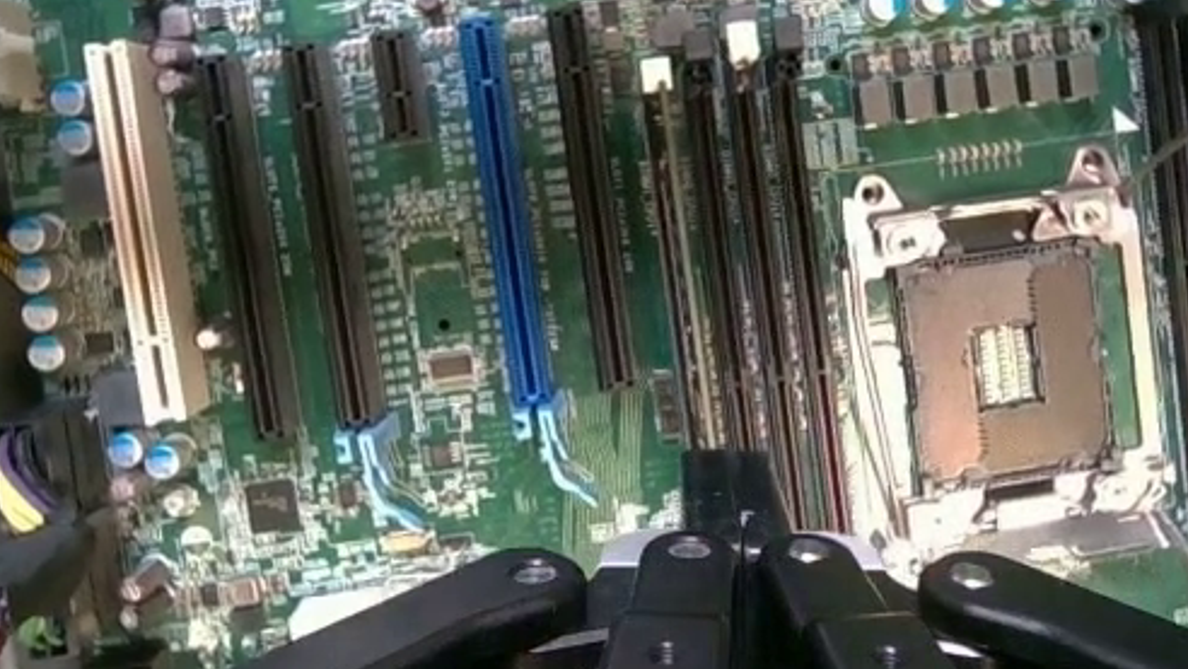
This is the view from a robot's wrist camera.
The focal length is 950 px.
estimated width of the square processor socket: 5 cm
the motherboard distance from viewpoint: 23 cm
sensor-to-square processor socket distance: 24 cm
